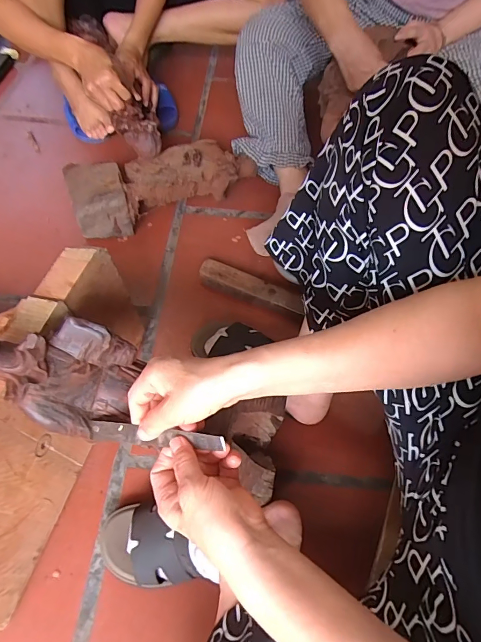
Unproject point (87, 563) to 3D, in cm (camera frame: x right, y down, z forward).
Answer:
(-19.7, 31.1, 49.9)

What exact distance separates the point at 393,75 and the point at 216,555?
0.415 metres

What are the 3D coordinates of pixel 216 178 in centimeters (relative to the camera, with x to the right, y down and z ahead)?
(-4.7, -28.0, 75.0)

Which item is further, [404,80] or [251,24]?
[251,24]

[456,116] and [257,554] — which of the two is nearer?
[257,554]

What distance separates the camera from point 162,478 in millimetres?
350

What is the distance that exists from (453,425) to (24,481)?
1.475ft

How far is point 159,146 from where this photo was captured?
73.2 cm

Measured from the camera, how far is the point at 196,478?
1.037ft

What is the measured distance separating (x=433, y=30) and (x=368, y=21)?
5.87 inches

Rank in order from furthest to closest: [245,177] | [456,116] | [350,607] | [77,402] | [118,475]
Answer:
[245,177] → [118,475] → [77,402] → [456,116] → [350,607]

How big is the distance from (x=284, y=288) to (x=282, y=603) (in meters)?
0.496

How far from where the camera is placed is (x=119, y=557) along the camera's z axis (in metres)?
0.481

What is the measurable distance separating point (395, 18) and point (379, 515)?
0.984 m

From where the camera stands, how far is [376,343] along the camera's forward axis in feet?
1.012

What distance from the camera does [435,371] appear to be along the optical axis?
1.011ft

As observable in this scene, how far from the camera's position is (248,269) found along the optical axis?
746mm

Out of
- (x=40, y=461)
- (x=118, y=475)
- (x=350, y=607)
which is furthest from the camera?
(x=118, y=475)

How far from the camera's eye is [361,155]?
0.351 metres

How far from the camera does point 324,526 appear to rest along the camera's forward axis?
530mm

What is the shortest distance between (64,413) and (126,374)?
2.69 inches

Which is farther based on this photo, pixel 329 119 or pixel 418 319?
pixel 329 119

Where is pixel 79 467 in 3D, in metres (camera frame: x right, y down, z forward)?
(-0.224, 0.204, 0.539)
